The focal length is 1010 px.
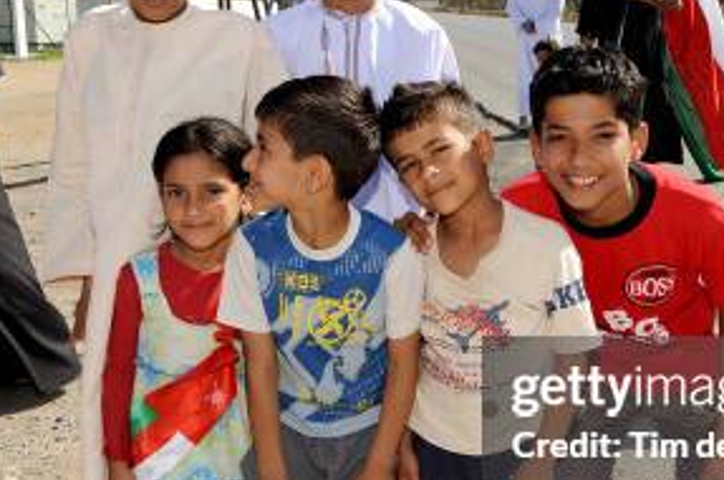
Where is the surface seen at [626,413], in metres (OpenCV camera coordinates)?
(0.63, 0.41, 2.43)

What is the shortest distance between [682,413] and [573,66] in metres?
0.87

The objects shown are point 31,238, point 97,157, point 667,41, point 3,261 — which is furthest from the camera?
point 31,238

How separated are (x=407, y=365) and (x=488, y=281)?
24cm

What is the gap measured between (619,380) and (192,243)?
3.51ft

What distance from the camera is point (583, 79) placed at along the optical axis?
7.09 ft

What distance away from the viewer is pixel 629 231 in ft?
7.48

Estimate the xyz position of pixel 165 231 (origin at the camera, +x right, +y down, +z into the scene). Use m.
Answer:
(-0.46, -0.02, 2.37)

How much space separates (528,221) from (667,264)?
0.43 meters

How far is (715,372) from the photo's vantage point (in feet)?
7.79

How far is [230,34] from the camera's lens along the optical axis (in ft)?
7.87

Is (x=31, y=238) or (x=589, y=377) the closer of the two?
(x=589, y=377)

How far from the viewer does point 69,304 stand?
555 centimetres

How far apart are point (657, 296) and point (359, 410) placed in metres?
0.74

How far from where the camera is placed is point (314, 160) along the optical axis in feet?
6.55

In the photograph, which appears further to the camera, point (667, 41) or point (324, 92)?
point (667, 41)

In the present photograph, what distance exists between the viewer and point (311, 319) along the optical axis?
6.81 feet

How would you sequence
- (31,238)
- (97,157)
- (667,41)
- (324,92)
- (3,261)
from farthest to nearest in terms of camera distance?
1. (31,238)
2. (667,41)
3. (3,261)
4. (97,157)
5. (324,92)

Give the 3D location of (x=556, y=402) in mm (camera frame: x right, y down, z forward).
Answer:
(402, 337, 2096)

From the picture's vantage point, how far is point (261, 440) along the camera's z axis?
2.09 m

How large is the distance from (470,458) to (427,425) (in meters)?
0.11

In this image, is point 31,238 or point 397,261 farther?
point 31,238

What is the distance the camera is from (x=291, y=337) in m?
2.09
